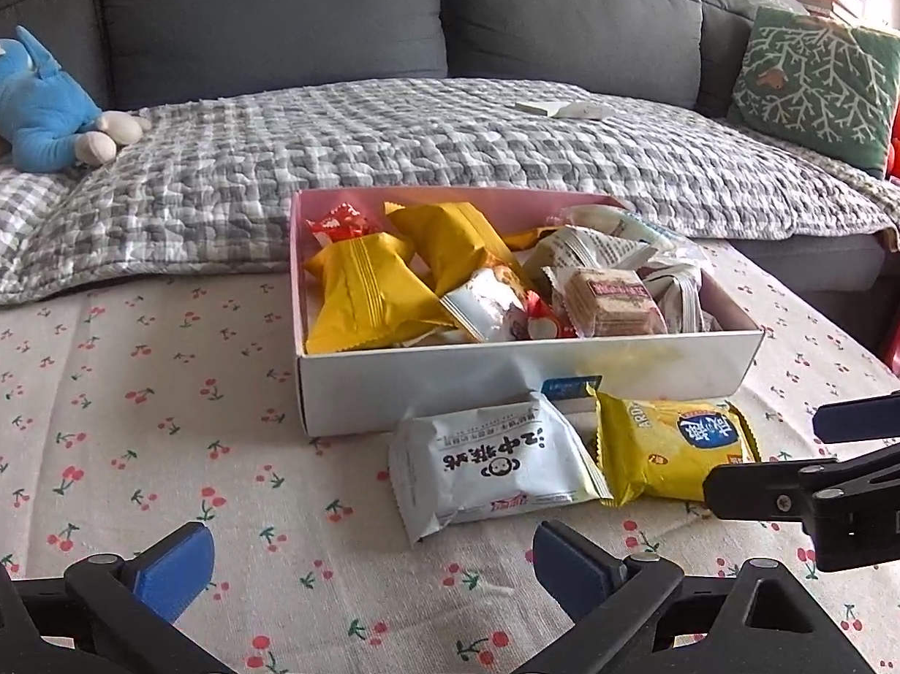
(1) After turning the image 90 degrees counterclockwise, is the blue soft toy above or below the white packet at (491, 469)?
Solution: Below.
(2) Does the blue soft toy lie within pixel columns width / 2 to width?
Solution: No.
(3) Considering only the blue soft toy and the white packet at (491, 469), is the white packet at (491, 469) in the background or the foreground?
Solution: The foreground.
